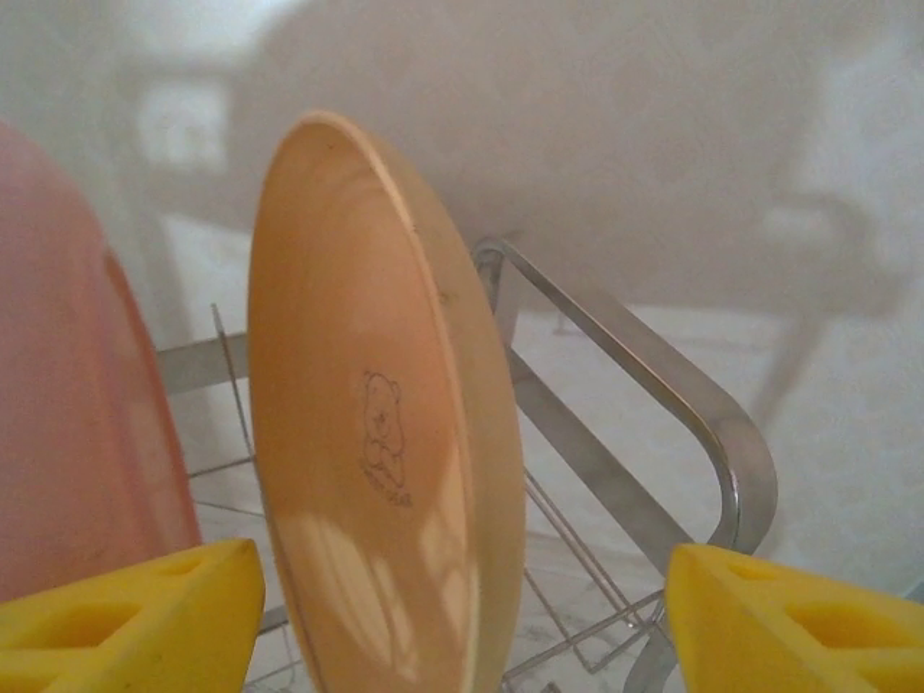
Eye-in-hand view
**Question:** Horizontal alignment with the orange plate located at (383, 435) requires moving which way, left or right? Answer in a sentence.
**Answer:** The side of the gripper that the orange plate located at (383, 435) is on is the left.

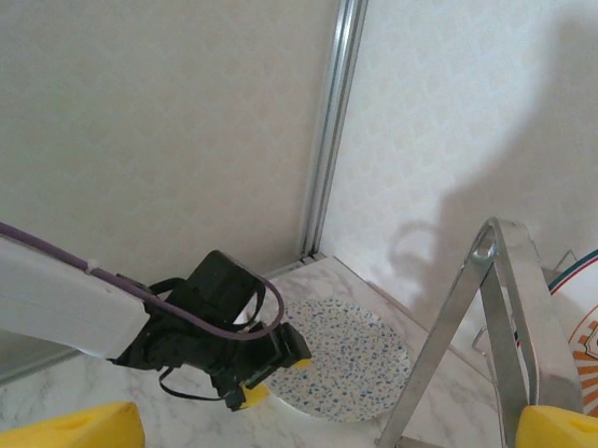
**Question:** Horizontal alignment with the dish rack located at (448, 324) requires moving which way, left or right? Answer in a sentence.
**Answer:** The side of the gripper that the dish rack located at (448, 324) is on is the right.

